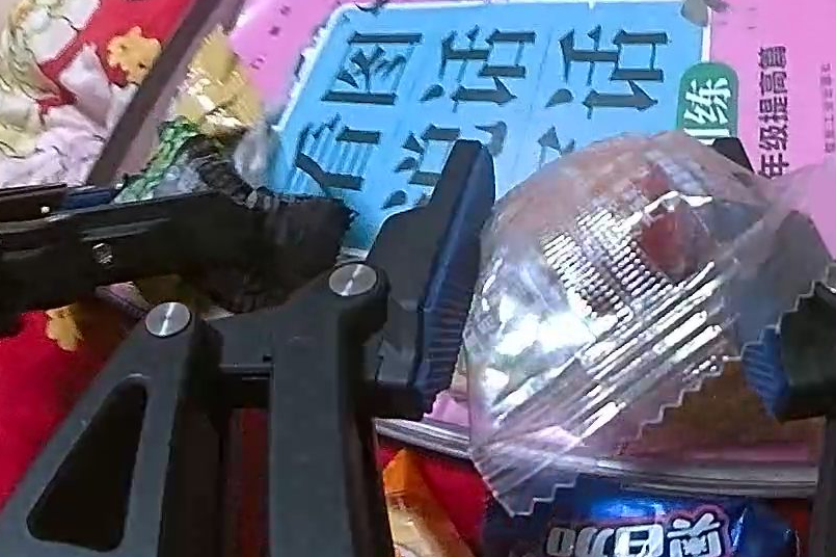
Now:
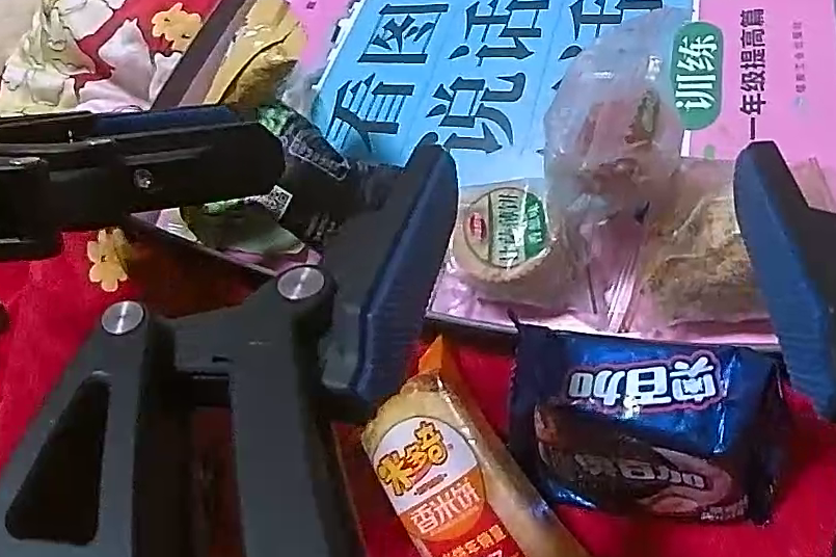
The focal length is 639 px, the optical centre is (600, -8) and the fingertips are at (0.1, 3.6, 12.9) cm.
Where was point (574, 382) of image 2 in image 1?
[553, 538]
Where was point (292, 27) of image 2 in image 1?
[242, 83]
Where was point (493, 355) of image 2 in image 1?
[466, 473]
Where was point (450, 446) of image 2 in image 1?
out of view
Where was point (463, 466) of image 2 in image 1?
out of view
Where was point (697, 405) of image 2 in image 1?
out of view
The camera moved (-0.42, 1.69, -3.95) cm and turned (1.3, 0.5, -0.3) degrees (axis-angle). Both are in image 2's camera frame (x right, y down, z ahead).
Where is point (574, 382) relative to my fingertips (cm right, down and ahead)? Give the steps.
Match in image 1: (553, 538)
Lens distortion: too large to triangulate
Estimated depth ≈ 12.6 cm
Right of the camera ≈ -0.6 cm
Down from the camera ≈ 8.9 cm
Offset = (right, down, depth) - fingertips = (-0.6, 8.9, 12.6) - (0.1, 3.6, 12.9) = (-0.7, 5.3, -0.3) cm
If I closed now, would that point be between the fingertips? no
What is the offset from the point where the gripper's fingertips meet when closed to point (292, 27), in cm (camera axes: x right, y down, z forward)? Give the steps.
Match in image 1: (242, 83)
Lens distortion: too large to triangulate
Estimated depth ≈ 20.3 cm
Right of the camera ≈ -10.7 cm
Down from the camera ≈ 1.2 cm
Offset = (right, down, depth) - fingertips = (-10.7, 1.2, 20.3) - (0.1, 3.6, 12.9) = (-10.8, -2.4, 7.4) cm
If I closed now, would that point be between the fingertips? no
